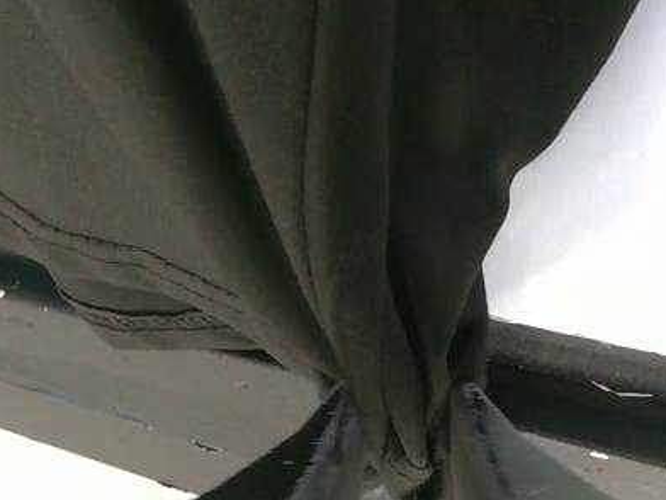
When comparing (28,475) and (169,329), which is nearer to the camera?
(169,329)

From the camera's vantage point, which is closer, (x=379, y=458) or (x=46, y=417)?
(x=379, y=458)

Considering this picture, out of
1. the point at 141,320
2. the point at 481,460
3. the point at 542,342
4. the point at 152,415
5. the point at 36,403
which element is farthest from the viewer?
the point at 36,403

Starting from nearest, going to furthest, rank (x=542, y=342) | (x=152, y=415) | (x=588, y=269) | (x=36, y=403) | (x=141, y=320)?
(x=588, y=269) → (x=542, y=342) → (x=141, y=320) → (x=152, y=415) → (x=36, y=403)

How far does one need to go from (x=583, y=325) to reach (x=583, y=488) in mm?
68

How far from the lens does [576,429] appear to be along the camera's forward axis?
171 millimetres

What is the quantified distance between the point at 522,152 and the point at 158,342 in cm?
13.1

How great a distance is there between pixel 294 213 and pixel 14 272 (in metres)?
0.183

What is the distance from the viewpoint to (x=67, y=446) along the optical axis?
1.091ft

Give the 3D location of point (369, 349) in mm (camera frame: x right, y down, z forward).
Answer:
(7, 18, 118)

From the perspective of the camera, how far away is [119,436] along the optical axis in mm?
295

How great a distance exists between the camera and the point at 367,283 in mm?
110

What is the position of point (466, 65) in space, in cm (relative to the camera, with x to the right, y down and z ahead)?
(2.0, -2.7, 10.0)

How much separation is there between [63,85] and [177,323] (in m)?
0.079

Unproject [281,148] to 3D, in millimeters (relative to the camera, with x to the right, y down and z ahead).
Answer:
(-7, -14, 100)

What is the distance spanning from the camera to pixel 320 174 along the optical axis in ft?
0.327

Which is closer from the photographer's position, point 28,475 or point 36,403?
point 36,403

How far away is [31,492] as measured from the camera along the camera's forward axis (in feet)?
1.417

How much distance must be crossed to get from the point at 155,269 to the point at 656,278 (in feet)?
0.365

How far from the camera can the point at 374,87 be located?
0.093 m

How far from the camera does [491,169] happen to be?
112 millimetres

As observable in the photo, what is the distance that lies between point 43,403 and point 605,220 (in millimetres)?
267

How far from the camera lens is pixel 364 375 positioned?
12.2 cm
